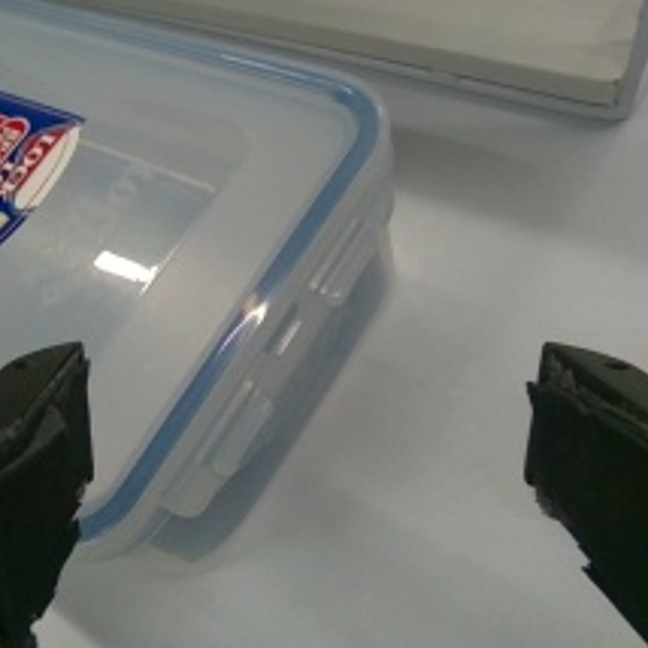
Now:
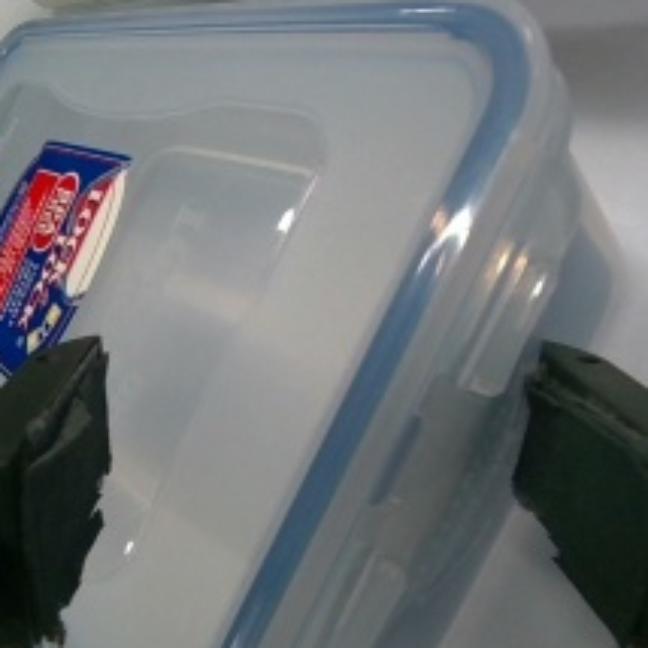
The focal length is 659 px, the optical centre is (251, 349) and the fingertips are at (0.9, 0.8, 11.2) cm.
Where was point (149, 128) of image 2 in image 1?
[99, 103]
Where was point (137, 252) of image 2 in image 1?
[84, 190]
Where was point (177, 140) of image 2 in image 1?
[124, 118]
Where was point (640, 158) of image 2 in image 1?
[412, 210]
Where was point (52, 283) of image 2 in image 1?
out of view
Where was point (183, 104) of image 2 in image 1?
[134, 92]
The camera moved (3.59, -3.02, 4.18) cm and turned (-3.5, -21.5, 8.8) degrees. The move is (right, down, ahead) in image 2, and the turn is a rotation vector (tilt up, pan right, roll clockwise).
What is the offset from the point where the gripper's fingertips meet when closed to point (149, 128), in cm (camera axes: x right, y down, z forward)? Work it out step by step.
In image 1: (99, 103)
Lens distortion: small
Corrected for the turn = (99, 103) rotated by (3.5, 21.5, -8.8) degrees = (309, 70)
Disparity in x = 309 - 149 = 160 px
Pixels from centre = 309 - 251 = 58 px
Depth = (focal length * move right - pixels from centre * move ahead) / disparity = (659 * 3.59 - 58 * 4.18) / 160 = (2365.81 - 242.44) / 160 = 2123.37 / 160 = 13.3 cm
Right of the camera = (x - centre x) * depth / focal length = (149 - 251) * 13.3 / 659 = -2.1 cm
Down from the camera = (y - centre y) * depth / focal length = (128 - 349) * 13.3 / 659 = -4.5 cm
From the fingertips = (right, down, depth) - fingertips = (-2.1, -4.5, 13.3) - (0.9, 0.8, 11.2) = (-3.0, -5.3, 2.1) cm
Would closing now pinch that exact spot? no
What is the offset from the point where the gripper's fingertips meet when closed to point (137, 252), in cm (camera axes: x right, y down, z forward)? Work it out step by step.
In image 1: (84, 190)
Lens distortion: small
Corrected for the turn = (84, 190) rotated by (3.5, 21.5, -8.8) degrees = (309, 160)
Disparity in x = 309 - 137 = 172 px
Pixels from centre = 309 - 251 = 58 px
Depth = (focal length * move right - pixels from centre * move ahead) / disparity = (659 * 3.59 - 58 * 4.18) / 172 = (2365.81 - 242.44) / 172 = 2123.37 / 172 = 12.3 cm
Right of the camera = (x - centre x) * depth / focal length = (137 - 251) * 12.3 / 659 = -2.1 cm
Down from the camera = (y - centre y) * depth / focal length = (252 - 349) * 12.3 / 659 = -1.8 cm
From the fingertips = (right, down, depth) - fingertips = (-2.1, -1.8, 12.3) - (0.9, 0.8, 11.2) = (-3.0, -2.6, 1.1) cm
Would closing now pinch that exact spot? no
